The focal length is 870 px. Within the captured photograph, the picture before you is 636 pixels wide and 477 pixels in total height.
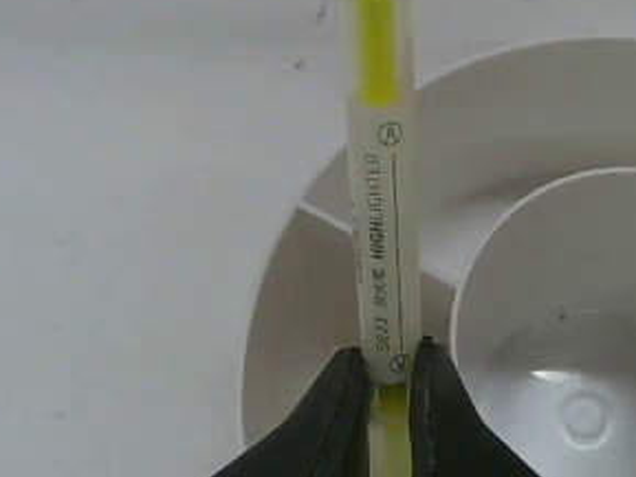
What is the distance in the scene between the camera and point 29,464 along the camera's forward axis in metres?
0.276

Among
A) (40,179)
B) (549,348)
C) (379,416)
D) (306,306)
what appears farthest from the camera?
(40,179)

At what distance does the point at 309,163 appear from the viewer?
0.294 meters

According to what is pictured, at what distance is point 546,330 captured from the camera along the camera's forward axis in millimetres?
228

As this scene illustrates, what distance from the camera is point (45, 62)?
1.080ft

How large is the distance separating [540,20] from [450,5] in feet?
0.106

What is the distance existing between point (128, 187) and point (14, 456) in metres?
0.093

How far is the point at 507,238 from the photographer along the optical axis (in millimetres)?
157

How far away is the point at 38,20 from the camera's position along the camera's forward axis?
33.6 centimetres

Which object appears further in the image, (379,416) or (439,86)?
(439,86)

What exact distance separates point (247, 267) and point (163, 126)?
62 millimetres

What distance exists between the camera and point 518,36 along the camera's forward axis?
0.295 metres

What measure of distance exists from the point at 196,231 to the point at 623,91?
0.507ft

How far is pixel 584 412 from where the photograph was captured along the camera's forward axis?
227 millimetres

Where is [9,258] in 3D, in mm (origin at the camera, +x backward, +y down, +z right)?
(-303, 7, -101)

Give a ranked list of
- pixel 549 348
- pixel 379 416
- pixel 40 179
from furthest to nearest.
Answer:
pixel 40 179, pixel 549 348, pixel 379 416

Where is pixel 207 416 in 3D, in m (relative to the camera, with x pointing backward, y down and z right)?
(-0.270, 0.054, -0.033)

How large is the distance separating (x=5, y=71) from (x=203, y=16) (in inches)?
2.94

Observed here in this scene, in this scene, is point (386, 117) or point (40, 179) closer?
point (386, 117)

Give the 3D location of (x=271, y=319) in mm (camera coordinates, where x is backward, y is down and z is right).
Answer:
(-180, 17, -9)

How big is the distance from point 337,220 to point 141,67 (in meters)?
0.165

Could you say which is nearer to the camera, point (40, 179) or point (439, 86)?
point (439, 86)

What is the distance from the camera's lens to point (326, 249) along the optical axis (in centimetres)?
18.3
